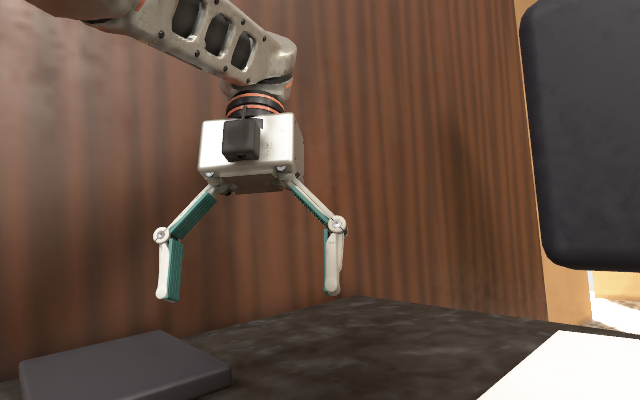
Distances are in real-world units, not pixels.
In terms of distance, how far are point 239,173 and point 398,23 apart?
27.83 inches

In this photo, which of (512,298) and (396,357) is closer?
(396,357)

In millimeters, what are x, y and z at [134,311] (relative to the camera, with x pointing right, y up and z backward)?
(-249, -150, -567)

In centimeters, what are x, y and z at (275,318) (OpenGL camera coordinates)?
(-7.1, -18.9, -67.2)

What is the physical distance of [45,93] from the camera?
526mm

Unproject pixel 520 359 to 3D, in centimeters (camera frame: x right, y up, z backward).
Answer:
(19.5, -15.5, -40.9)

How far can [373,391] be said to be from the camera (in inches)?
14.39

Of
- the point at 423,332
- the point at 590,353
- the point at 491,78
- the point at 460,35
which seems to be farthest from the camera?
the point at 491,78

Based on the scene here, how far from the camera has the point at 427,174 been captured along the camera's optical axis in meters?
0.970

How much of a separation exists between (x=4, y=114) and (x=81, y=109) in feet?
0.269

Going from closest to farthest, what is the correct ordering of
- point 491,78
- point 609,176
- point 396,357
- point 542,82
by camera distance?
point 396,357
point 609,176
point 542,82
point 491,78

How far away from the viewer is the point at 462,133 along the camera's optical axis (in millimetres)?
1069

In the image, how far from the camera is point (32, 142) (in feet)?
1.684

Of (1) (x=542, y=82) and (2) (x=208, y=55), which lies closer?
(2) (x=208, y=55)

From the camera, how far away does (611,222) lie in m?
0.669

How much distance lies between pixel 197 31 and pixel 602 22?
0.656 m

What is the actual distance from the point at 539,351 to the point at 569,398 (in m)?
0.102

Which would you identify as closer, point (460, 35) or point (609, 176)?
point (609, 176)

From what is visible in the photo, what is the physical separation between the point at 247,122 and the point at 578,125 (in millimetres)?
585

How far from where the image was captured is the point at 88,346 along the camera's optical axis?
1.688 feet

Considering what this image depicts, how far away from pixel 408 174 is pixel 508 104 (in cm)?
50.9

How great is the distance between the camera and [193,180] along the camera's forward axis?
632mm

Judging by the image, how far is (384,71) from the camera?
2.988 ft
